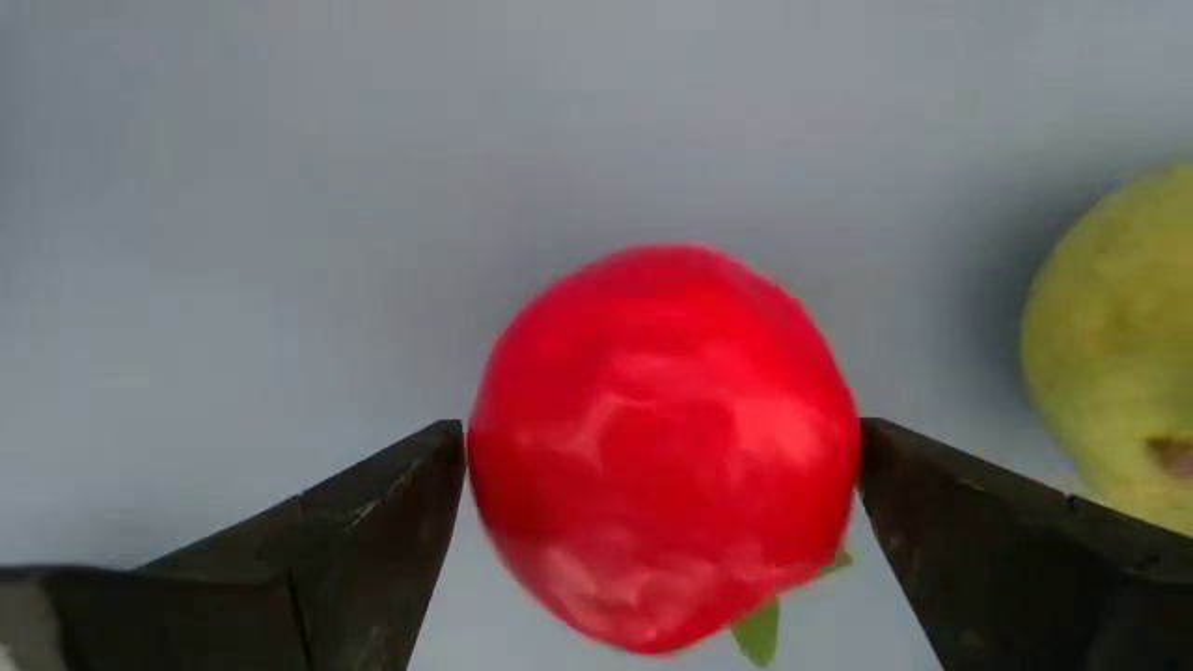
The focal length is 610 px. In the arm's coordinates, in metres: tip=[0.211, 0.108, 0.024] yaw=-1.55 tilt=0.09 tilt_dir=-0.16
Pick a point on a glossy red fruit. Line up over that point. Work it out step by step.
Glossy red fruit: at (664, 435)
Going straight down, the gripper lands at: (657, 441)
Error right in the picture ≈ -0.002 m
Error up in the picture ≈ 0.011 m
Picture right, in the arm's axes = (cos(yaw), sin(yaw)) = (cos(-1.55), sin(-1.55)) = (0.021, -1.000)
Picture up, in the arm's axes = (-sin(yaw), cos(yaw)) = (1.000, 0.021)
Move = error right × picture right + error up × picture up = -0.002 × (0.021, -1.000) + 0.011 × (1.000, 0.021) = (0.011, 0.002) m
New position = tip + move = (0.211, 0.108) + (0.011, 0.002) = (0.222, 0.110) m
Distance to move = √(0.011² + 0.002²) = 0.011 m
Already lined up (within 0.02 m)? 0.011 < 0.02, so yes
